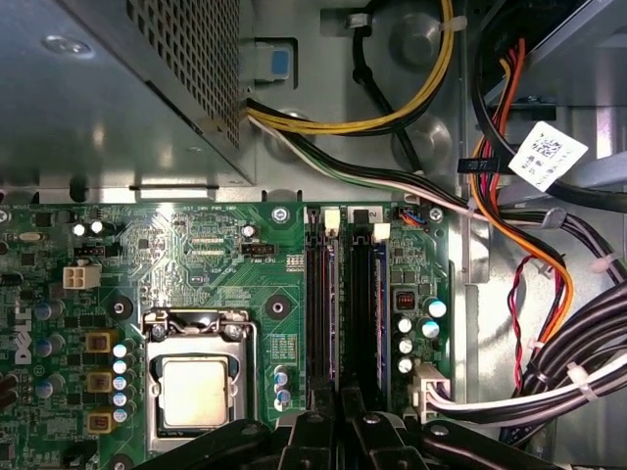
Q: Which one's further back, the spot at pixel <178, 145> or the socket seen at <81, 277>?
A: socket seen at <81, 277>
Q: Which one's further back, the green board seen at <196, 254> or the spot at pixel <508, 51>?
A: green board seen at <196, 254>
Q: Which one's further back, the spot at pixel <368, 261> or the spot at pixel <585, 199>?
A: spot at pixel <368, 261>
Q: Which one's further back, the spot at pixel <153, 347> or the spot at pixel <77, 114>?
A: spot at pixel <153, 347>
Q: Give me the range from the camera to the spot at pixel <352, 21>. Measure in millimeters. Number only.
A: 191
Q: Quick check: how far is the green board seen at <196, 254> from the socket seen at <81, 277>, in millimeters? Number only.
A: 51
